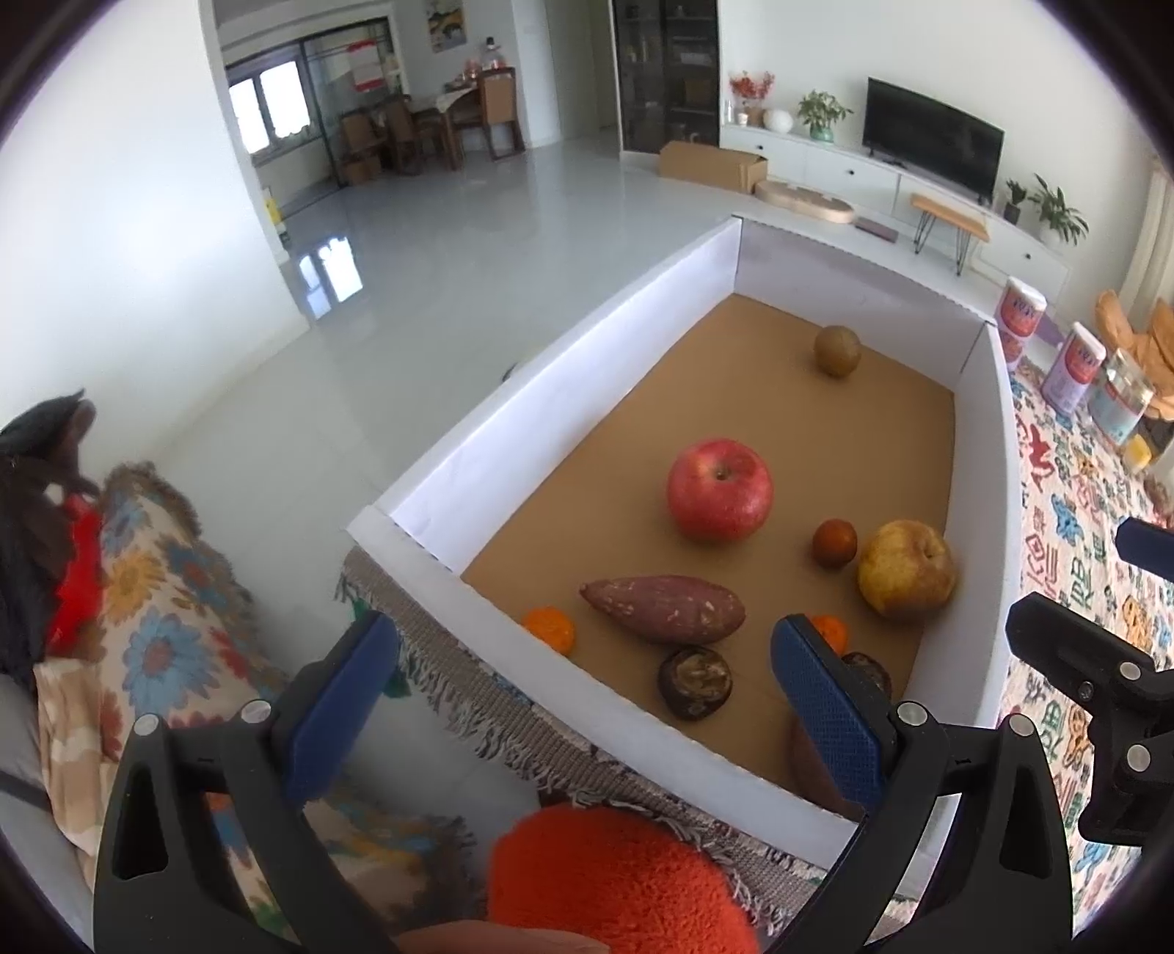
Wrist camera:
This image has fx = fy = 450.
- Kindly provide the distance between the white-walled box at (558, 382) and the sweet potato at (665, 610).
- 14.7 cm
- For my lab report, what is the width of the red apple at (720, 489)?
- 6.1 cm
- How far is it from the yellow pear at (907, 573) over to the red apple at (720, 489)?
- 12.0 cm
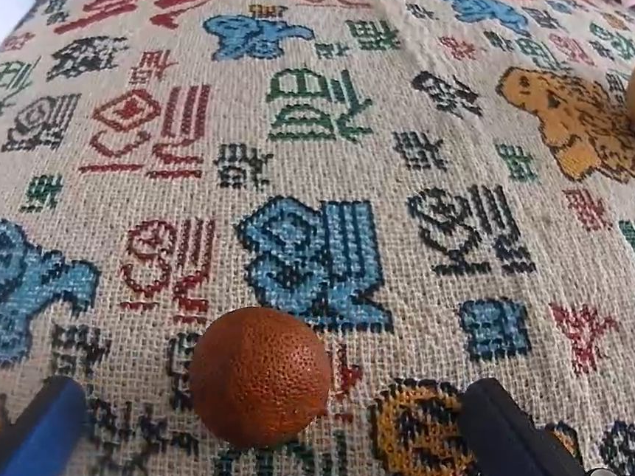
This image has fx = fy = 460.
- For my lab report, what is the width of the dark orange mandarin at (260, 376)?
- 3.2 cm
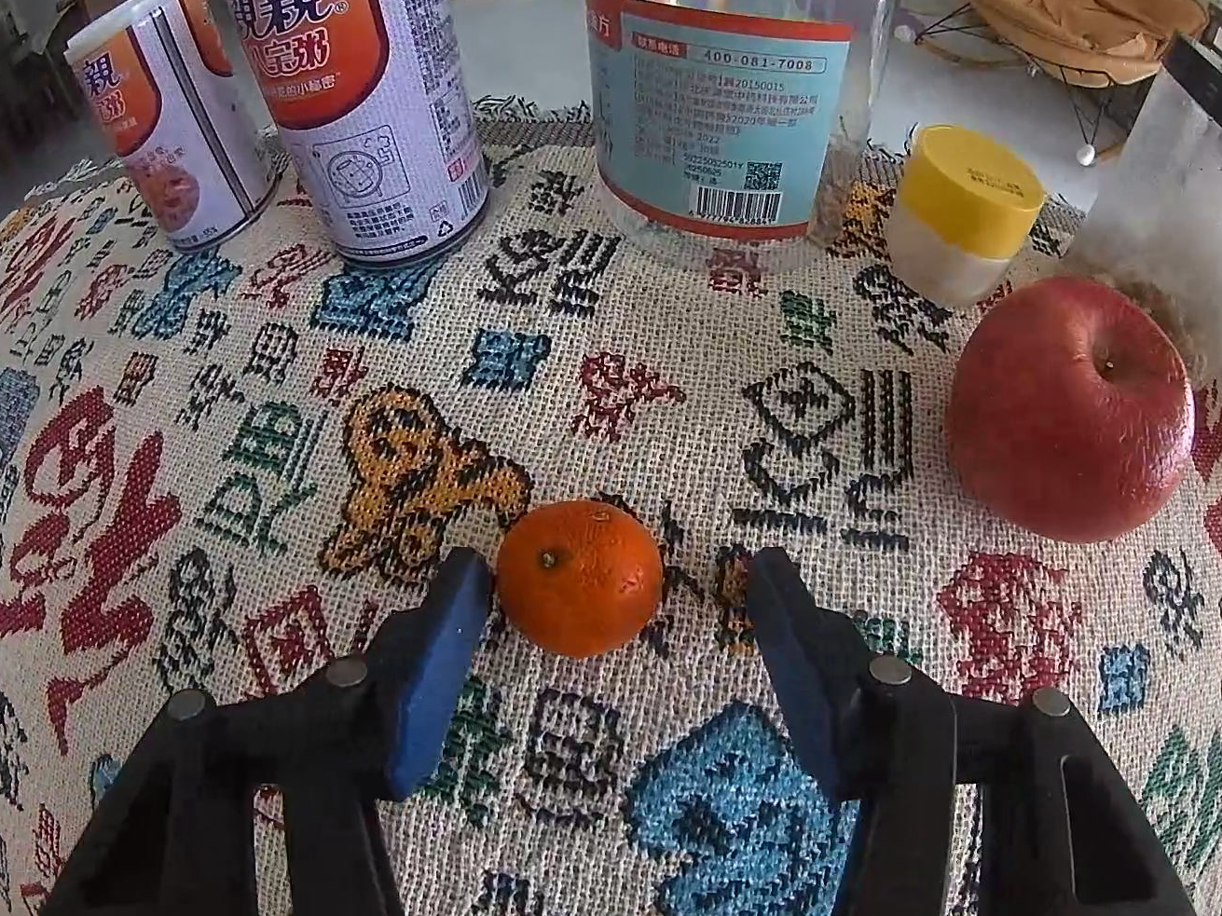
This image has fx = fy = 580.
- For my lab report, what is the width of the small orange mandarin at (581, 579)?
- 3.4 cm
